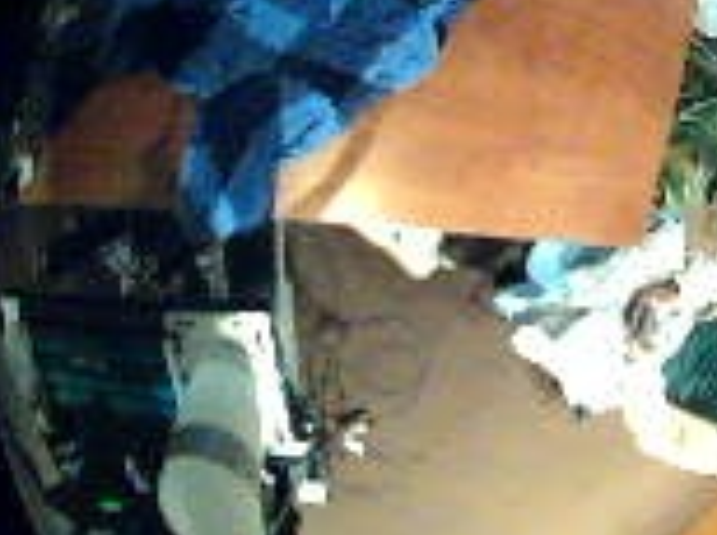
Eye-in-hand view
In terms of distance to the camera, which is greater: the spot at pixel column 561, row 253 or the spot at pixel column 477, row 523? The spot at pixel column 477, row 523
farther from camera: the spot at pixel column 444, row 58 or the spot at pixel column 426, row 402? The spot at pixel column 426, row 402
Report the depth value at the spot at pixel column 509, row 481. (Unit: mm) Approximately 1522 millimeters
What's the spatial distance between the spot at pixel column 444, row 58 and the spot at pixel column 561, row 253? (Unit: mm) Approximately 390 millimeters
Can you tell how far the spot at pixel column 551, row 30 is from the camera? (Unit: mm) Approximately 290 millimeters
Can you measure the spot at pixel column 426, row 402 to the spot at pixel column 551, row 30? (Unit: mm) Approximately 1276 millimeters
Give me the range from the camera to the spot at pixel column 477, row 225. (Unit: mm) Approximately 357 millimeters
